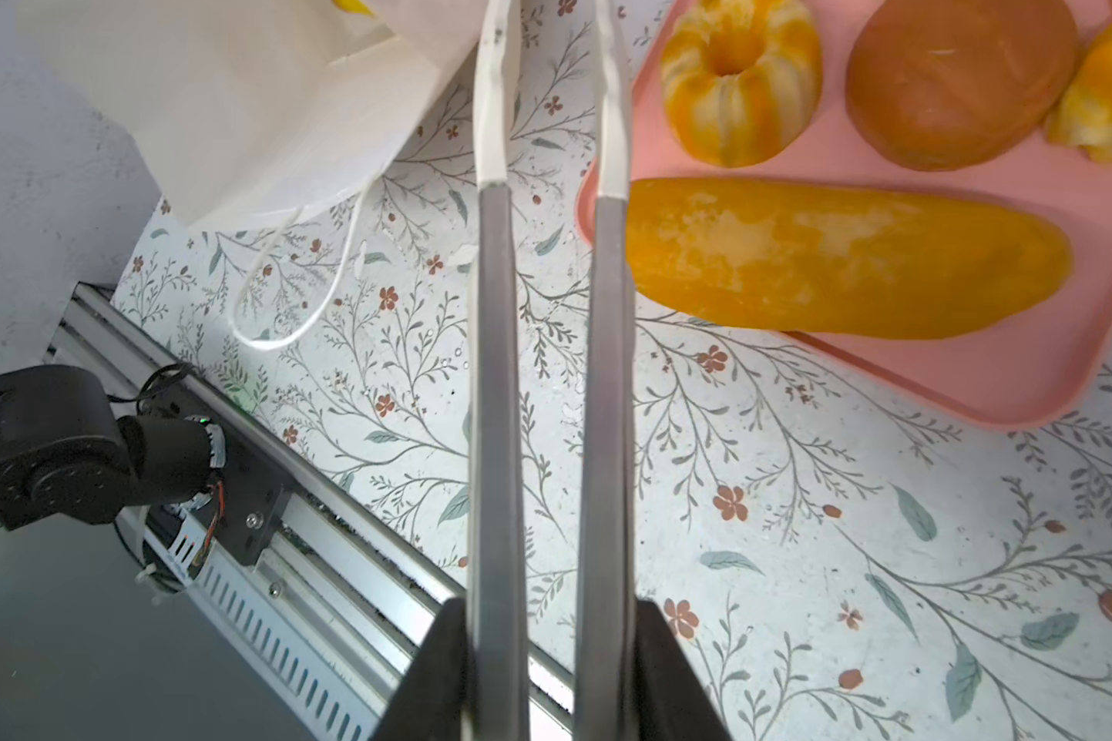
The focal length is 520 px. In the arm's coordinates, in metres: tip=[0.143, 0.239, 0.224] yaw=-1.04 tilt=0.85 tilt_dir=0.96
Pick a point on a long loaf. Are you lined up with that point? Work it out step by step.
Long loaf: pixel (844, 265)
Spot straight below the gripper: (547, 630)
Offset right in the picture ≈ 0.075 m
Offset up in the picture ≈ 0.115 m
Picture right, in the arm's axes = (cos(yaw), sin(yaw)) = (cos(-1.04), sin(-1.04)) = (0.506, -0.862)
Picture up, in the arm's axes = (-sin(yaw), cos(yaw)) = (0.862, 0.506)
Move = offset right · picture right + offset up · picture up = 0.075 · (0.506, -0.862) + 0.115 · (0.862, 0.506) = (0.137, -0.006) m
Goal = tip + move = (0.143, 0.239) + (0.137, -0.006) = (0.280, 0.233) m
Distance to move = √(0.137² + (-0.006)²) = 0.137 m
Lined up (within 0.02 m)? 0.137 ≥ 0.02, so no
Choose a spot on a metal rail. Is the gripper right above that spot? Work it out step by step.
Metal rail: pixel (298, 550)
Spot straight below the gripper: (547, 630)
Offset right in the picture ≈ -0.302 m
Offset up in the picture ≈ -0.012 m, after correcting for the viewing angle (in raw pixels, the point is above the landing spot)
Picture right, in the arm's axes = (cos(yaw), sin(yaw)) = (cos(-1.04), sin(-1.04)) = (0.506, -0.862)
Picture up, in the arm's axes = (-sin(yaw), cos(yaw)) = (0.862, 0.506)
Move = offset right · picture right + offset up · picture up = -0.302 · (0.506, -0.862) + (-0.012) · (0.862, 0.506) = (-0.163, 0.254) m
Goal = tip + move = (0.143, 0.239) + (-0.163, 0.254) = (-0.020, 0.493) m
Distance to move = √((-0.163)² + 0.254²) = 0.302 m
Lined up (within 0.02 m)? 0.302 ≥ 0.02, so no
